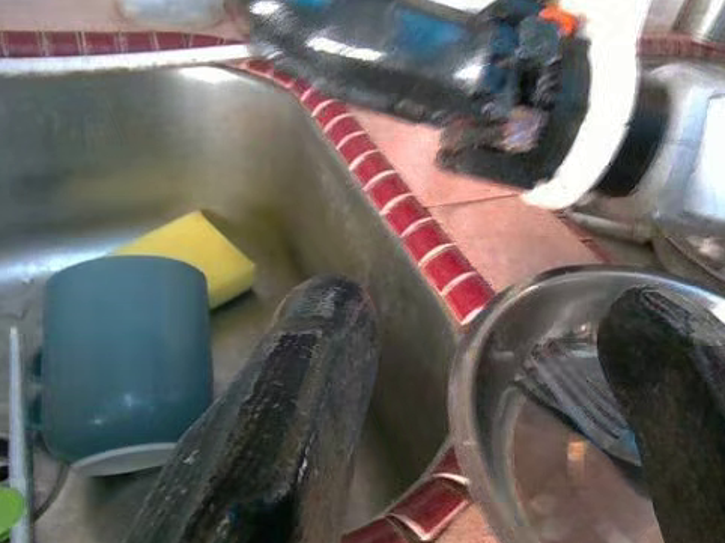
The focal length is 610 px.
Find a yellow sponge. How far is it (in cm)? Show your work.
Location: (202, 248)
Edge pixels: (154, 231), (251, 286)
Size in pixels = sqrt((251 - 154)**2 + (286 - 231)**2) = 112 px
True size ~ 7.3 cm
Distance from the camera = focal length * true size / size in pixels = 610 * 7.3 / 112 = 39.8 cm
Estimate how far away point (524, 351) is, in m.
0.20
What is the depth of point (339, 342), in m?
0.08
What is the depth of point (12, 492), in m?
0.29
